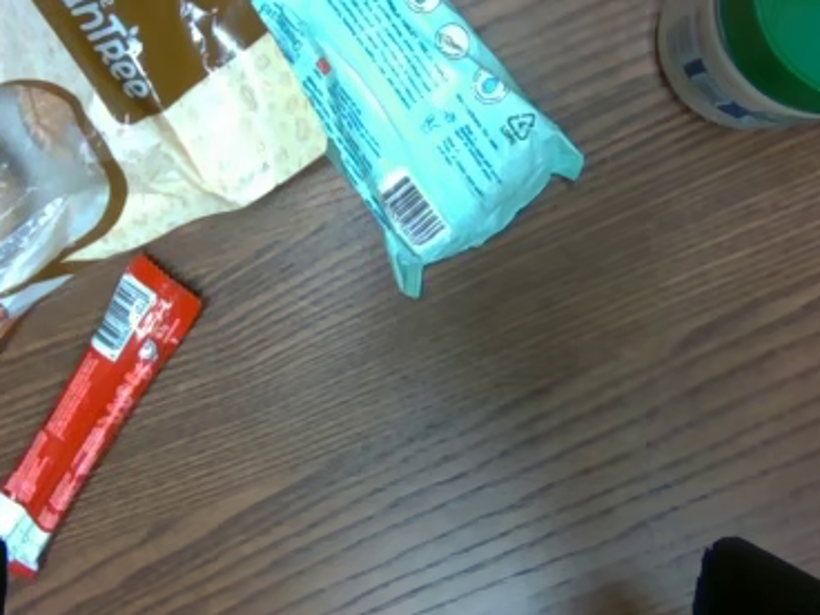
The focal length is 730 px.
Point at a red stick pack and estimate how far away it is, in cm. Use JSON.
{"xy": [150, 319], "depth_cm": 28.9}
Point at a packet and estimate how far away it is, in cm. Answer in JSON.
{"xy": [446, 150], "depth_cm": 25.1}
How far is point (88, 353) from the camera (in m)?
0.295
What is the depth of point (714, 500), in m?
0.282
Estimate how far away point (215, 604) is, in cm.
31.8
